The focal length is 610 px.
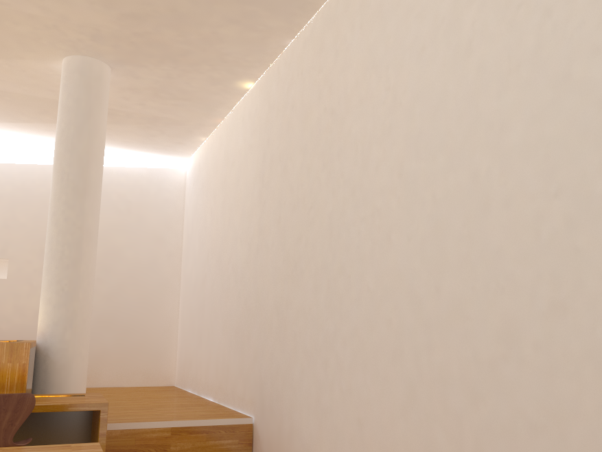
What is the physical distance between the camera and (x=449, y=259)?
8.96 feet

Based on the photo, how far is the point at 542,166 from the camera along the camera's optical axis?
2.24 m

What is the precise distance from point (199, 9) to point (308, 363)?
2760 millimetres

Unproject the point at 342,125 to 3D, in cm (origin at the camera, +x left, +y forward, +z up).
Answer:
(-27, 396, 66)

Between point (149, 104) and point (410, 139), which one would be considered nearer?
point (410, 139)

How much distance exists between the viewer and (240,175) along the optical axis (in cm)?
621

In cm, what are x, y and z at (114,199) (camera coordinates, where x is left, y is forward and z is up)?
(262, 863, 37)

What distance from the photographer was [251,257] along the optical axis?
5.62 m

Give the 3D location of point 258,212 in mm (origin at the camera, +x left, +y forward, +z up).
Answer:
(385, 5532, 121)

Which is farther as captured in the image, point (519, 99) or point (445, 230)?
point (445, 230)

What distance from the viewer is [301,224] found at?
450 centimetres

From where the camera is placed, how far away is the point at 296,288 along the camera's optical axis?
4.49 m

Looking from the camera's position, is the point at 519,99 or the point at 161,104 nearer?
the point at 519,99

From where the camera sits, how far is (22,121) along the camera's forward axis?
7460mm

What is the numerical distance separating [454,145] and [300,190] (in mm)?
1945

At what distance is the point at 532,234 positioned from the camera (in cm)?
226

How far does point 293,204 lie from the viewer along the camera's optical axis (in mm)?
4696

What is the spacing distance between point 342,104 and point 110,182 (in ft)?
18.2

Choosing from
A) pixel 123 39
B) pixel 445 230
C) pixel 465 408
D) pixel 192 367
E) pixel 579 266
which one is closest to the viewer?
pixel 579 266

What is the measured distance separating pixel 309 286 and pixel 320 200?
60 cm

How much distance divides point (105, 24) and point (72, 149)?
1.13m

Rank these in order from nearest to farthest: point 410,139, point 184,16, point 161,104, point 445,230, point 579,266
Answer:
point 579,266 < point 445,230 < point 410,139 < point 184,16 < point 161,104

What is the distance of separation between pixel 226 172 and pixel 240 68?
1443 mm
